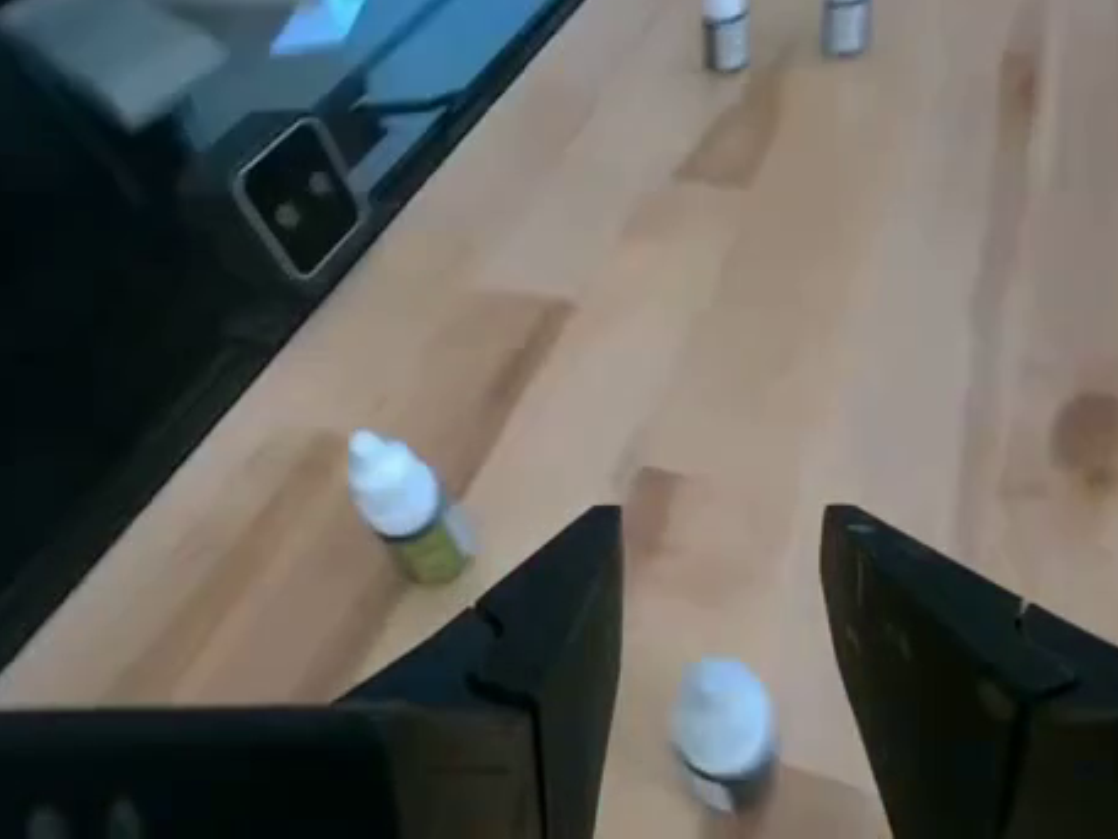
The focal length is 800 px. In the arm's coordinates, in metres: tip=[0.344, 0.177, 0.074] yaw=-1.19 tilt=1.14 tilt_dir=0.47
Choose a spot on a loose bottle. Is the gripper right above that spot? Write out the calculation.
Loose bottle: at (714, 729)
Going straight down, the gripper lands at: (763, 681)
Gap right in the image: about -0.008 m
Gap up in the image: about -0.009 m
Image right, in the arm's axes = (cos(yaw), sin(yaw)) = (cos(-1.19), sin(-1.19)) = (0.372, -0.928)
Image up, in the arm's axes = (-sin(yaw), cos(yaw)) = (0.928, 0.372)
Move = gap right * image right + gap up * image up = -0.008 * (0.372, -0.928) + (-0.009) * (0.928, 0.372) = (-0.011, 0.004) m
Target = tip + move = (0.344, 0.177) + (-0.011, 0.004) = (0.333, 0.181) m
Length of the move = sqrt((-0.011)^2 + 0.004^2) = 0.012 m
Lined up (within 0.02 m)? 0.012 < 0.02, so yes
